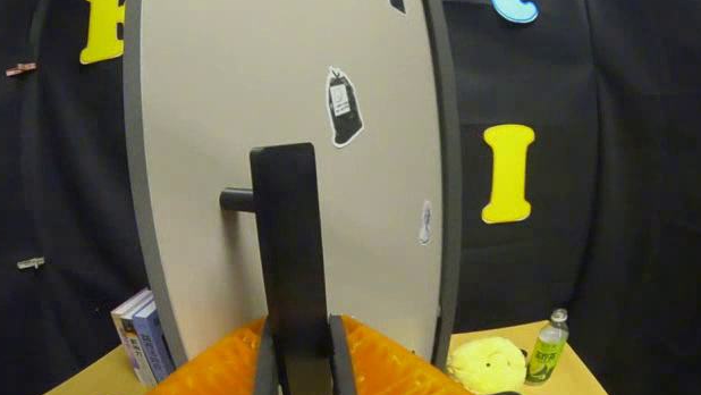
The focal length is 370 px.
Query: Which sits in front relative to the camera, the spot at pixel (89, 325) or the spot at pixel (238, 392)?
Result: The spot at pixel (238, 392).
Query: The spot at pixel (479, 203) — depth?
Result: 40.4 inches.
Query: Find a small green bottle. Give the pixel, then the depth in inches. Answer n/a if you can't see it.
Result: (547, 347), 18.9 inches
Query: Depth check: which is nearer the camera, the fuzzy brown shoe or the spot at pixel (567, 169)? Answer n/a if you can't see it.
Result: n/a
